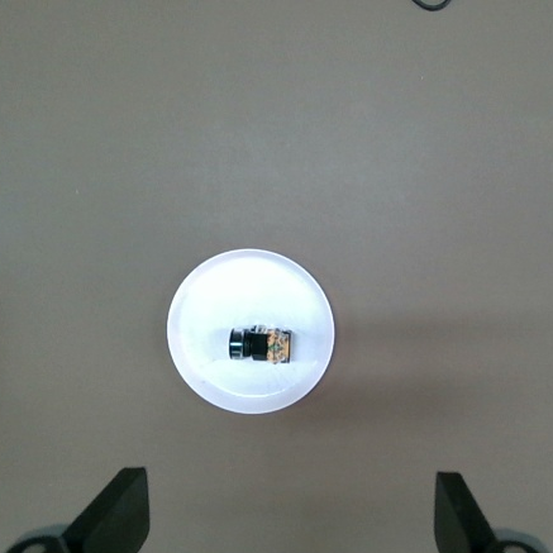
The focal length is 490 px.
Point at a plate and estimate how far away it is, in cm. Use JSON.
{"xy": [244, 287], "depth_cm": 54.4}
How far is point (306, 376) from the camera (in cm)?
55.0
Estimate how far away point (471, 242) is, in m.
0.541
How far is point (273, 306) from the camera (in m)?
0.547
